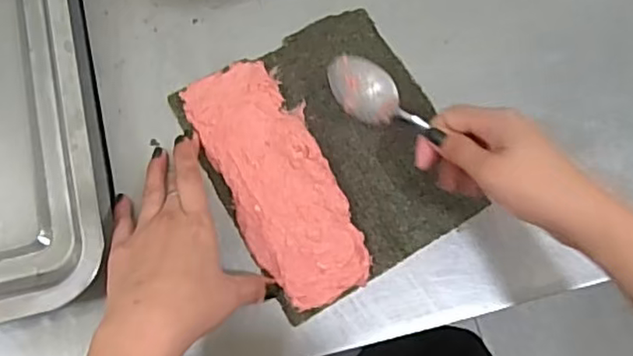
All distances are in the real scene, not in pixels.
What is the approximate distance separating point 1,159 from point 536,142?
0.376 metres

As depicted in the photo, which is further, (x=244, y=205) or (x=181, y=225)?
(x=244, y=205)

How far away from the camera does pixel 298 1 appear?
50.6cm

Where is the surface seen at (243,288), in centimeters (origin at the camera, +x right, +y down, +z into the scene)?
(-5.0, 7.2, 41.4)

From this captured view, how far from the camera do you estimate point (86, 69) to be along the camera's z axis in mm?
467

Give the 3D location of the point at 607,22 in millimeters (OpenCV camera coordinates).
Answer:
(245, -133, 532)

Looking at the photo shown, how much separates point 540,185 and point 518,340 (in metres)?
0.982

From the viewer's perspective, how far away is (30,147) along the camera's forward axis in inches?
17.84

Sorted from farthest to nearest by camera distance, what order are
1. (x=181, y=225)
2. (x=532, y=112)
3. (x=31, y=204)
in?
1. (x=532, y=112)
2. (x=31, y=204)
3. (x=181, y=225)

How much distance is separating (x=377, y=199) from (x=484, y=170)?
107 mm

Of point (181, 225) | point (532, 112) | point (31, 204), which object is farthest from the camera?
point (532, 112)

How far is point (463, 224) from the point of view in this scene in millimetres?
481

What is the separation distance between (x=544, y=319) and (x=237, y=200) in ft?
3.219

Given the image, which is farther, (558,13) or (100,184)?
(558,13)

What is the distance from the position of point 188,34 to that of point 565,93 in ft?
1.032

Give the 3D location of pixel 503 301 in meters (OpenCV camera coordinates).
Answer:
(0.134, 0.088, 0.476)

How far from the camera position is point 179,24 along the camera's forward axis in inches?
19.21

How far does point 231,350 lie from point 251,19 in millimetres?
256

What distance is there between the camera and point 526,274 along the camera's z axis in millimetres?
481

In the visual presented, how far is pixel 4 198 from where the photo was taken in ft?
1.444

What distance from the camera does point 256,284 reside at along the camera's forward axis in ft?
1.407

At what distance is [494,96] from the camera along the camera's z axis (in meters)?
0.512

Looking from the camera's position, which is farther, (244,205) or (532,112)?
(532,112)
